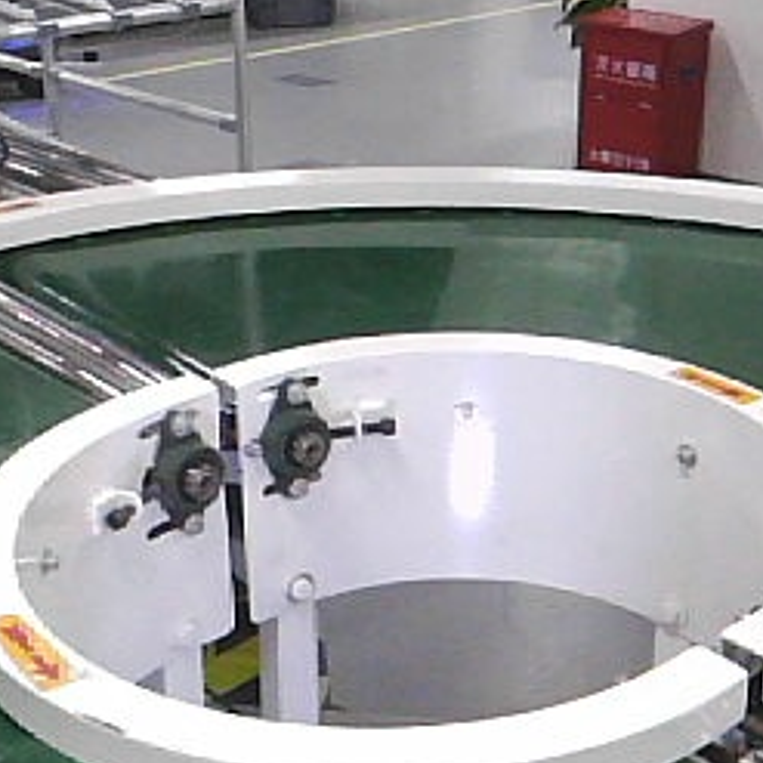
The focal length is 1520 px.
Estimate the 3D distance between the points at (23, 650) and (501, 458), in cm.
56.3
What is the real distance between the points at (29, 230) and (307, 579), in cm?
56.9
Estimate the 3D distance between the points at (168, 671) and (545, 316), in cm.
51.6
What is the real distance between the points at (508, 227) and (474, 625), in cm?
81.3
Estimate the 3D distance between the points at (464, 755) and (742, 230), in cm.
105.9
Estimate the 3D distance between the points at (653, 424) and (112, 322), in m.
0.553
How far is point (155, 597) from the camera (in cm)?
123.7
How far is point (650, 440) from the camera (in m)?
1.270
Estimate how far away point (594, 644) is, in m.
2.461
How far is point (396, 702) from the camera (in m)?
2.233
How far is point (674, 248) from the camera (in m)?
1.739
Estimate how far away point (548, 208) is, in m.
1.783
